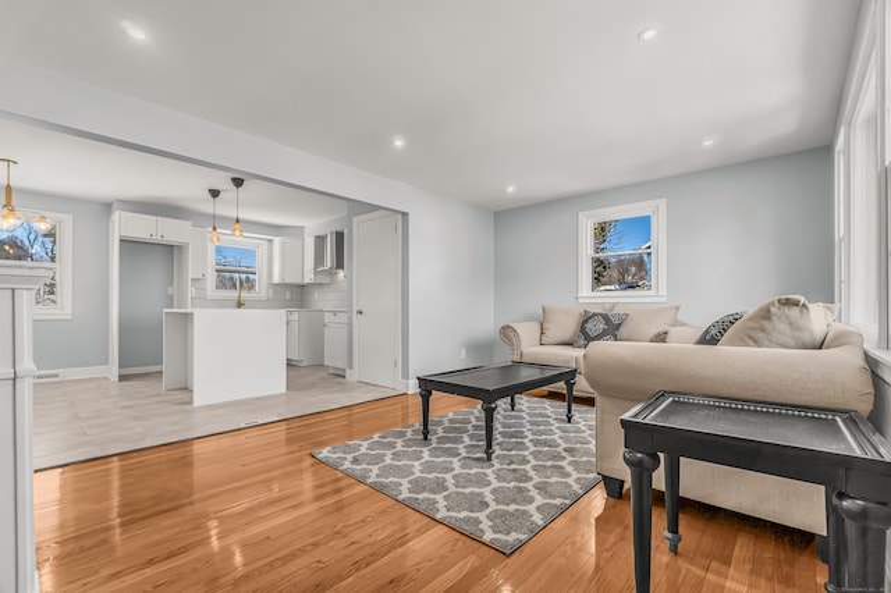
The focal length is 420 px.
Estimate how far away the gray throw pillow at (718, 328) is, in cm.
222.3
